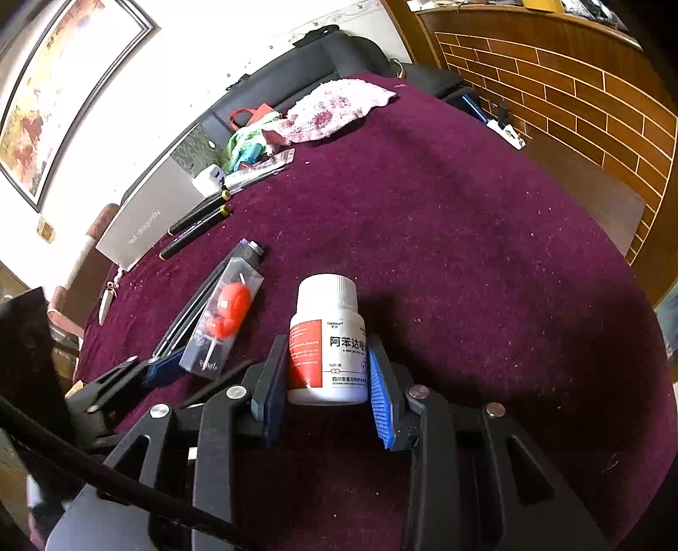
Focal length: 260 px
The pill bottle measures 1.3 in across.
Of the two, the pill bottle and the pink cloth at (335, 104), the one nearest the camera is the pill bottle.
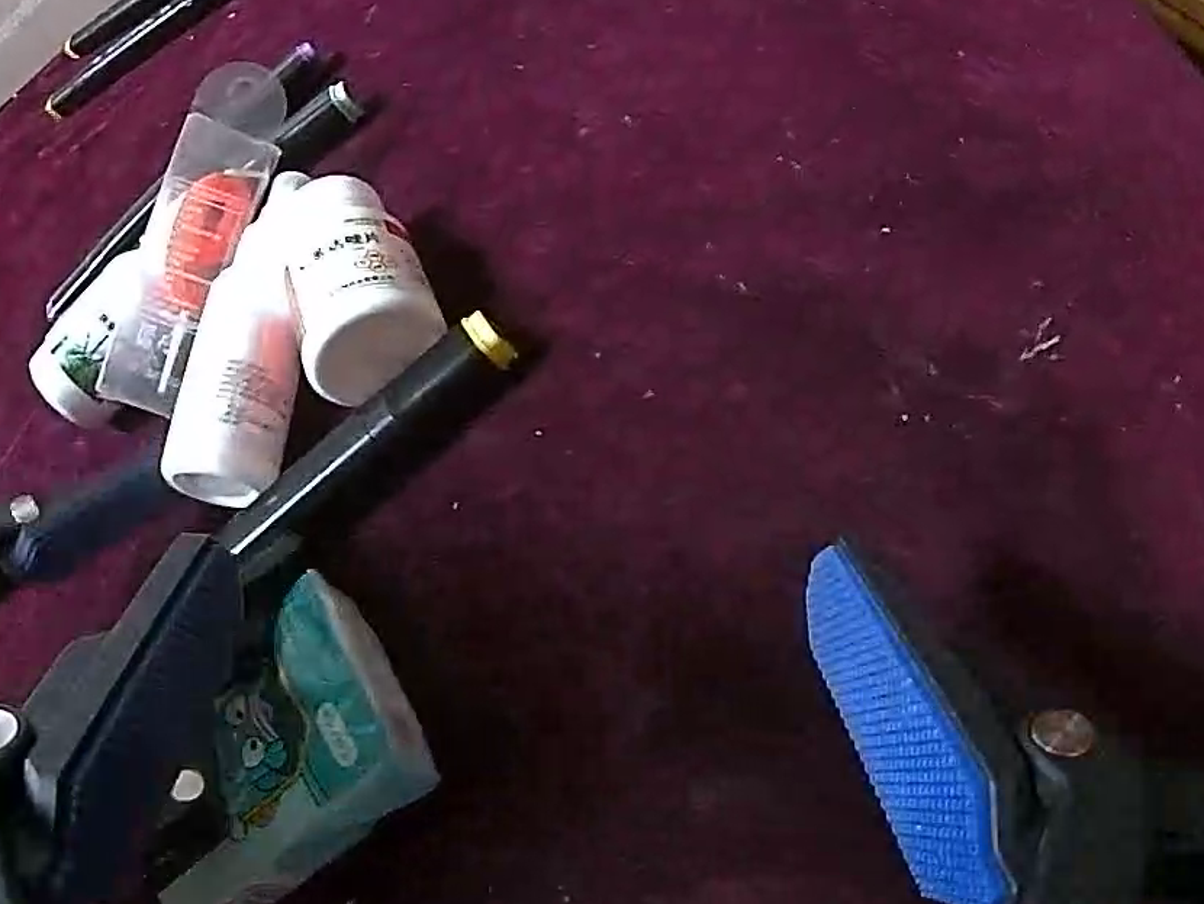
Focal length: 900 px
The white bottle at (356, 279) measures 1.2 in across.
